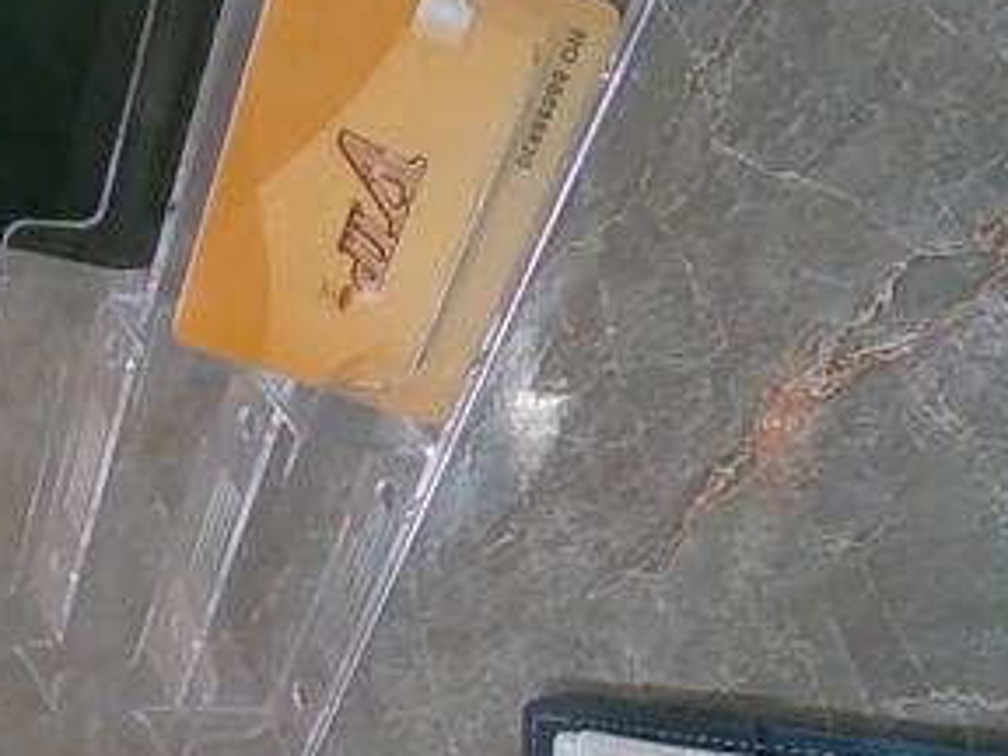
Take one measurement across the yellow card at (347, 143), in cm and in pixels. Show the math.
Actual size ≈ 5.4 cm
Edges: (239, 108), (542, 206)
Size in pixels = √((542 − 239)² + (206 − 108)²) = 318 px
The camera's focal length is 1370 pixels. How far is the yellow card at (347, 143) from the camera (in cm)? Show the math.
Depth = focal length × actual size / size in pixels = 1370 × 5.4 / 318 = 23.3 cm
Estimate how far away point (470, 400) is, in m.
0.266
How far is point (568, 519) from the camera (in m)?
0.244
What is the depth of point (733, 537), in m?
0.212
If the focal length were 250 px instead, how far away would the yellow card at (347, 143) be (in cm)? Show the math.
Depth = focal length × actual size / size in pixels = 250 × 5.4 / 318 = 4.2 cm
